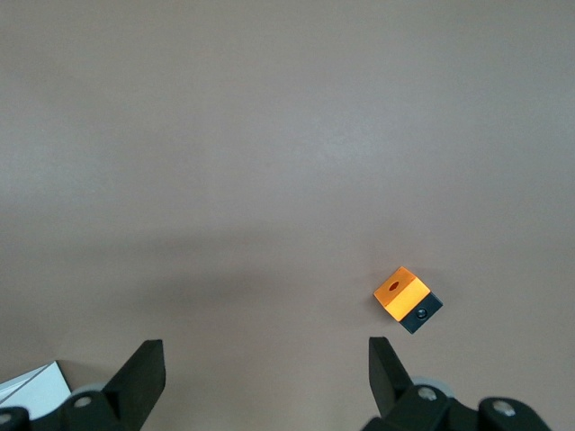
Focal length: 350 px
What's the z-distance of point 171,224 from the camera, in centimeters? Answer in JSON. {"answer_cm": 60.7}
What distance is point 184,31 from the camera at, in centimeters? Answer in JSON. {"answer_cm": 57.1}
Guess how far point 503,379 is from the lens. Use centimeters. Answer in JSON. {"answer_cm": 64.2}
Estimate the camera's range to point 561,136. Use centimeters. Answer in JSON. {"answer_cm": 59.1}
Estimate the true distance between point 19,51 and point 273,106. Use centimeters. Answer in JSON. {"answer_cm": 42.6}
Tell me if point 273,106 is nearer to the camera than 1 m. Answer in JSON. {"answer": true}
